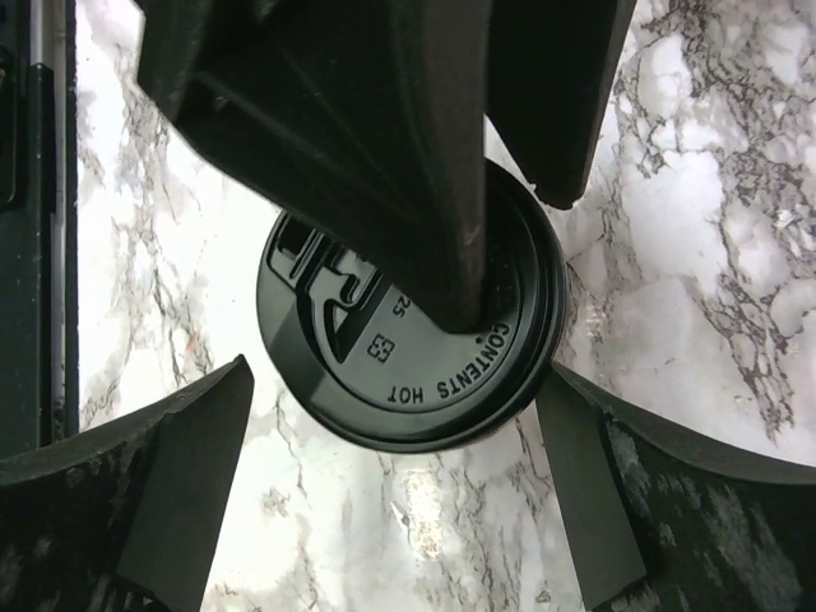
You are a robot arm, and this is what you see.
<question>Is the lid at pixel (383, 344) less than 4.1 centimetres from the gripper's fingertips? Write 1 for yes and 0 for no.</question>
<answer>1</answer>
